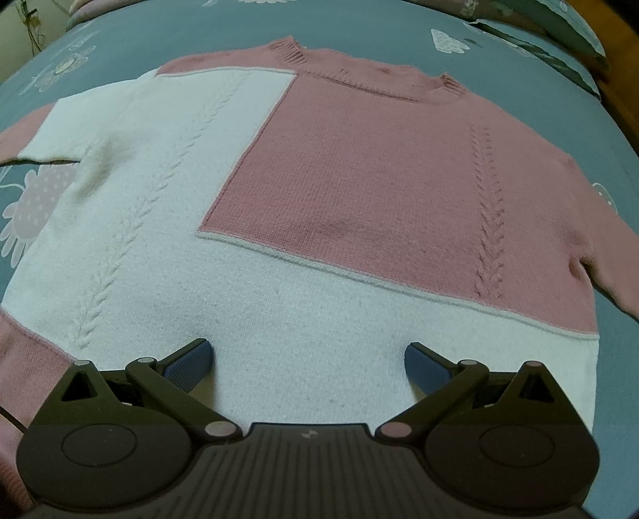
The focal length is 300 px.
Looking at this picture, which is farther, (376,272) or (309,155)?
(309,155)

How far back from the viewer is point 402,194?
0.180 meters

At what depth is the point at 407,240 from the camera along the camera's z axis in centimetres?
16.7

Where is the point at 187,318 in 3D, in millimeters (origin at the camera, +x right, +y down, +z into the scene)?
(-64, 23, 146)

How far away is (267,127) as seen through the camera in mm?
204

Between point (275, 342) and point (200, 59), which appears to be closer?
point (275, 342)

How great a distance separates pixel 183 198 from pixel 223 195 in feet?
0.090

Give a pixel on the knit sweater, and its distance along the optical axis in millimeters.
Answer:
(320, 180), 183 millimeters

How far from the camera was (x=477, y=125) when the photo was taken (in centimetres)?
22.6

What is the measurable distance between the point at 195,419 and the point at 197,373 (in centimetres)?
5.2

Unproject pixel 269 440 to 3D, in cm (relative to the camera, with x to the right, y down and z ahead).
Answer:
(-0.8, 3.4, 5.5)

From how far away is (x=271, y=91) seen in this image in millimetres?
226

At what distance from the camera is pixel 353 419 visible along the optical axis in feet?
0.423

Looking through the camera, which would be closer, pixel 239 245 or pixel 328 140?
pixel 239 245

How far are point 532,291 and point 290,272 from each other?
157mm

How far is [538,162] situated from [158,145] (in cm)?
34.4

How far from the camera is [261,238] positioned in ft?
0.540

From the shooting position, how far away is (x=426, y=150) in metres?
0.200
